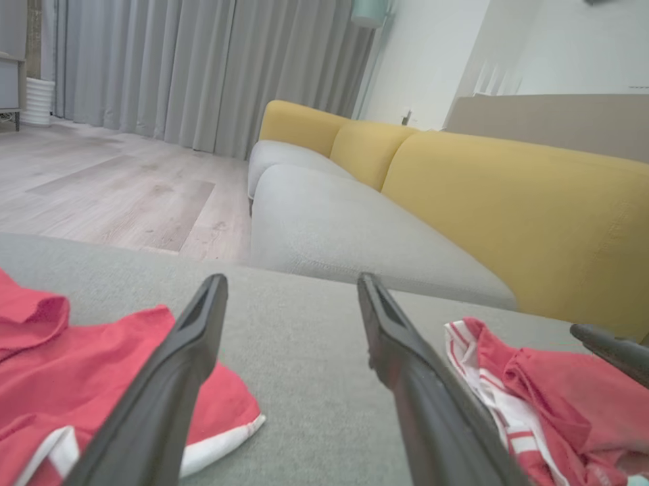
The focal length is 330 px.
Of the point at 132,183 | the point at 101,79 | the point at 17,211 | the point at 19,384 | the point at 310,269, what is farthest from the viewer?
the point at 101,79

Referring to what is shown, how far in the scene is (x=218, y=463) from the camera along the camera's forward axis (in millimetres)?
170

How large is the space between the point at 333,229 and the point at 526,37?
179.6 centimetres

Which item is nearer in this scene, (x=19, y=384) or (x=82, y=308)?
(x=19, y=384)

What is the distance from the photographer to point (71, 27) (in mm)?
2780

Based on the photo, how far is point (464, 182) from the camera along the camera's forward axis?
3.662 ft

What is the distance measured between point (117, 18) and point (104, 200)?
250.8 centimetres

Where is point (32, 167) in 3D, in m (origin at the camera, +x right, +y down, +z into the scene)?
(-1.514, -0.402, 1.552)

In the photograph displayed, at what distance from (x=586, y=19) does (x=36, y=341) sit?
2.117 meters

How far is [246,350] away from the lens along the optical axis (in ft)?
0.844

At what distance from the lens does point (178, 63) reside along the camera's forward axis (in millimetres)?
3082

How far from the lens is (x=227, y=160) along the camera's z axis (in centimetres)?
319.9

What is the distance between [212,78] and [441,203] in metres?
2.891

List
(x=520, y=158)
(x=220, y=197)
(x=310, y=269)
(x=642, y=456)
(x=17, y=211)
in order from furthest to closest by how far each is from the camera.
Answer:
(x=220, y=197) → (x=17, y=211) → (x=520, y=158) → (x=310, y=269) → (x=642, y=456)

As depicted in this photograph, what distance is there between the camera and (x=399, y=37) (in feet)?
9.045

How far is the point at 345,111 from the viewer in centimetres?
358.7

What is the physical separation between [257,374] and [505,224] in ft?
2.825

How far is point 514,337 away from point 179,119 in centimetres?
358.0

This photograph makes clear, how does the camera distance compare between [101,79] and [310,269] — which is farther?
[101,79]

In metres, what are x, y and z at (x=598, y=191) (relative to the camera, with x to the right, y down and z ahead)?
(0.562, -0.106, 0.723)

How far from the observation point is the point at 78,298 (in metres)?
0.260

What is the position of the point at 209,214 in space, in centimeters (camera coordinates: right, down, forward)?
(-59.0, -14.9, 165.8)

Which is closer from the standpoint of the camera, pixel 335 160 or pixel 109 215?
pixel 109 215
